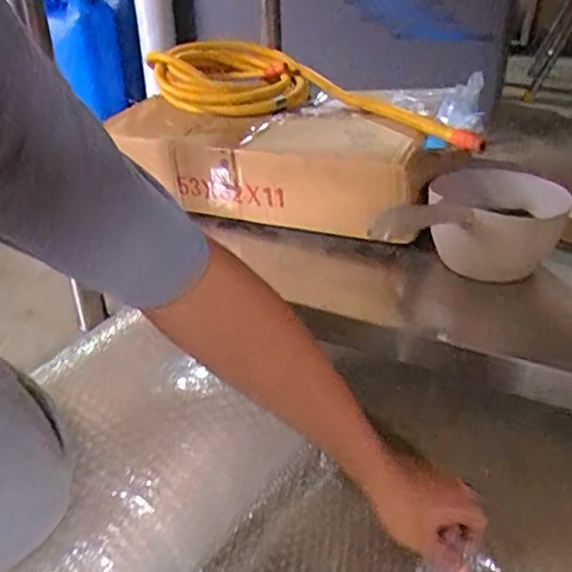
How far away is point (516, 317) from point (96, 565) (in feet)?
1.89

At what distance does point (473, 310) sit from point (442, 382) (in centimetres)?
16.5

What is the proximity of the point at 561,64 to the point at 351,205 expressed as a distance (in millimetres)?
1845

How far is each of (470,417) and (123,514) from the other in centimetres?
37.3

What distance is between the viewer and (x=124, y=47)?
73.98 inches

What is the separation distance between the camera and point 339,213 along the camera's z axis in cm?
75.1

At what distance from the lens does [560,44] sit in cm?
197.6

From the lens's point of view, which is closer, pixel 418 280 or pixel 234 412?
pixel 234 412

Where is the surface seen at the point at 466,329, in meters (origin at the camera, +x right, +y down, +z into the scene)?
(0.241, 0.059, 0.778)

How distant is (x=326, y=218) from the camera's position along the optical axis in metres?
0.77

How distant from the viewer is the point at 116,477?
1.486 feet

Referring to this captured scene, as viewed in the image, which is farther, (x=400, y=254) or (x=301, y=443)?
(x=400, y=254)

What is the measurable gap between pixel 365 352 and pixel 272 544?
0.749 ft

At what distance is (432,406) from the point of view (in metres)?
0.64

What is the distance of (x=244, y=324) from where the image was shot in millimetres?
412

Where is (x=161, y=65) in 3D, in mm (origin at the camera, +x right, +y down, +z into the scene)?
(-199, -352, 925)

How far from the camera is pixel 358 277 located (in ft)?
2.60

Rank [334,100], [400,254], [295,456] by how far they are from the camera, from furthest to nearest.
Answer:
1. [334,100]
2. [400,254]
3. [295,456]

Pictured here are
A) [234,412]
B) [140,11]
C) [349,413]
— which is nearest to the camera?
[349,413]

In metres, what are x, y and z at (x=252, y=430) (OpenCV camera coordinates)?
(-0.030, 0.127, 0.511)

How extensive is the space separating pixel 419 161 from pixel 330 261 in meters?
0.18

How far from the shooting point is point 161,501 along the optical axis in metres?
0.45

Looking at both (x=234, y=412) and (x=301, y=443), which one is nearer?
(x=234, y=412)
